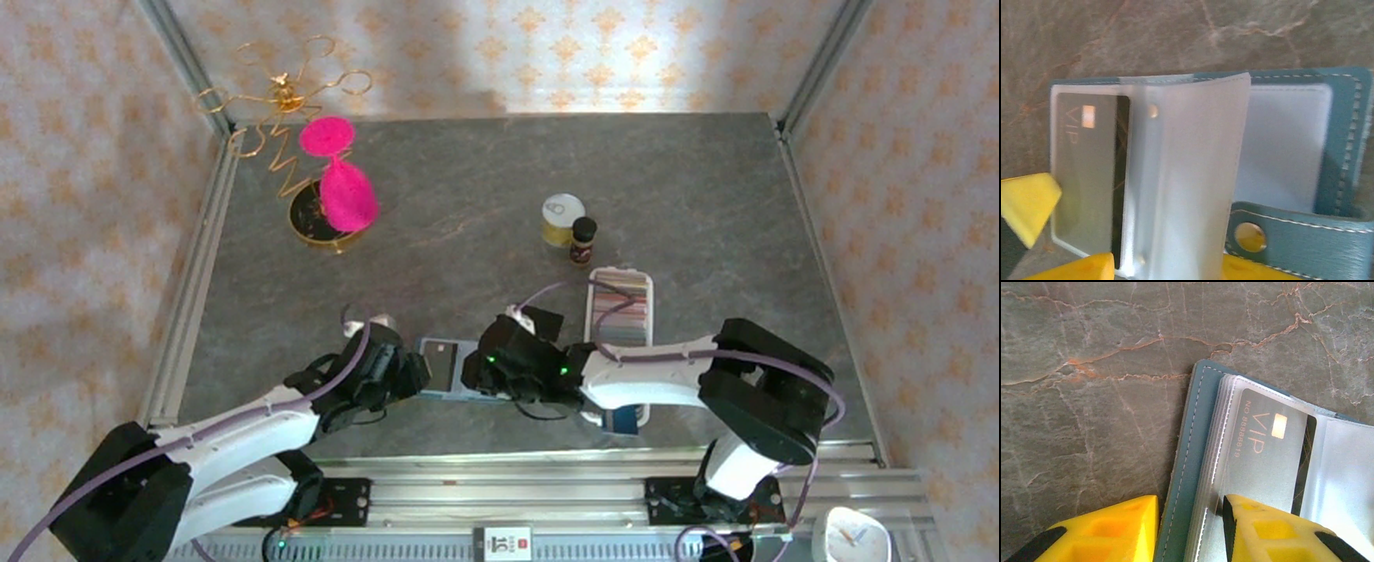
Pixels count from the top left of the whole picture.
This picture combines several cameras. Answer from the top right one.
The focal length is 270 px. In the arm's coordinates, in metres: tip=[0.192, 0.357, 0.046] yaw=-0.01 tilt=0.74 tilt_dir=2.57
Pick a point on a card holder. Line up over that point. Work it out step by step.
Card holder: at (1346, 160)
Spot straight below the gripper: (1189, 250)
Offset right in the image: about 0.050 m
Offset up in the image: about 0.037 m
Image right, in the arm's axes = (cos(yaw), sin(yaw)) = (cos(-0.01), sin(-0.01)) = (1.000, -0.010)
Image up, in the arm's axes = (-sin(yaw), cos(yaw)) = (0.010, 1.000)
Move = offset right * image right + offset up * image up = 0.050 * (1.000, -0.010) + 0.037 * (0.010, 1.000) = (0.050, 0.036) m
Target = tip + move = (0.192, 0.357) + (0.050, 0.036) = (0.242, 0.393) m
Distance to move = sqrt(0.050^2 + 0.036^2) = 0.062 m
Lined up before moving (within 0.02 m)? 0.062 >= 0.02, so no
